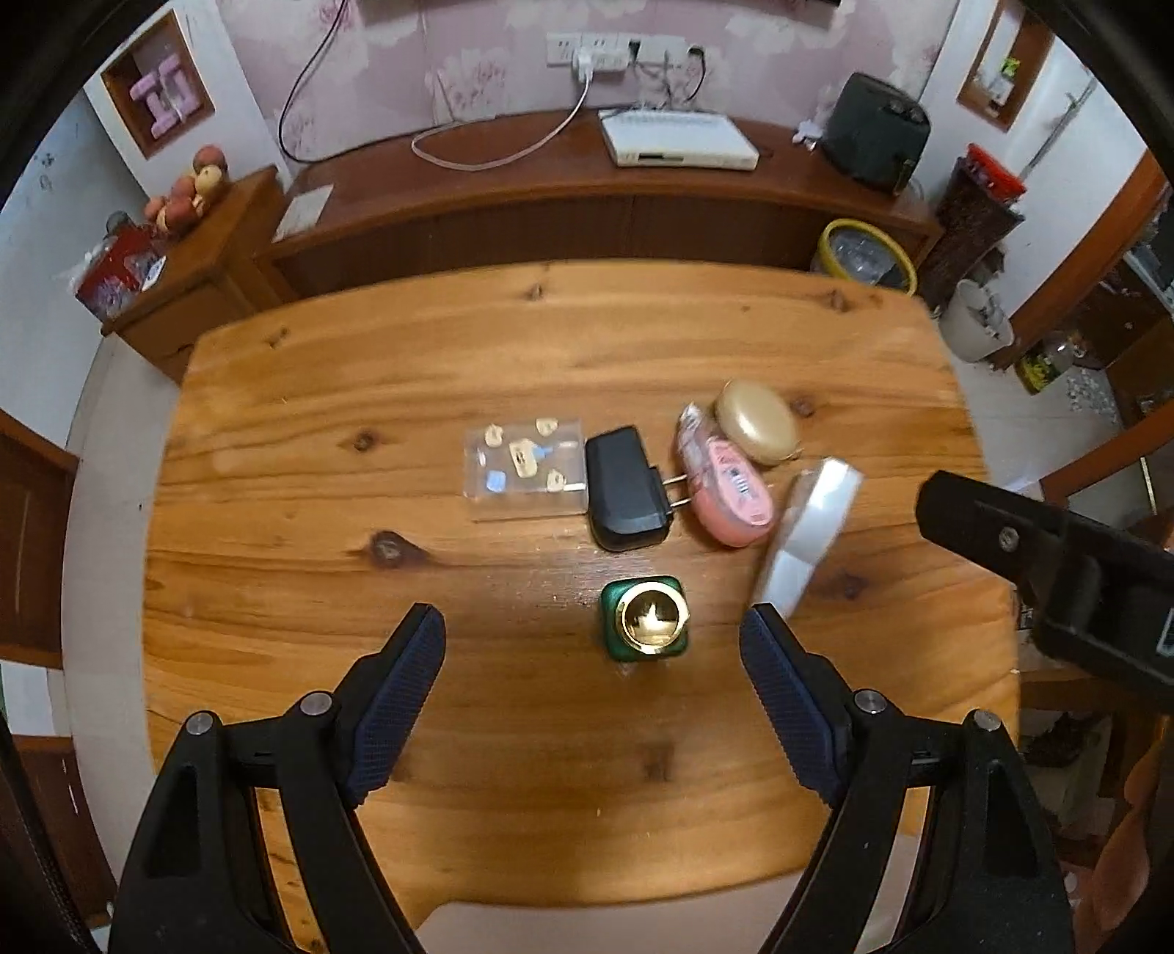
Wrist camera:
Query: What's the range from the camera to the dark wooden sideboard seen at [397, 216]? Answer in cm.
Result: About 73.5 cm.
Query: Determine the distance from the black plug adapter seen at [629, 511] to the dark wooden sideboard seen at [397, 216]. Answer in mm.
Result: About 876 mm.
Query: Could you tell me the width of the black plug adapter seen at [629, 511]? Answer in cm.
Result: About 3.6 cm.
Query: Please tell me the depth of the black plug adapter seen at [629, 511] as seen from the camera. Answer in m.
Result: About 0.209 m.
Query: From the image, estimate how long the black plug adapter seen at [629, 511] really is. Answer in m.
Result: About 0.058 m.
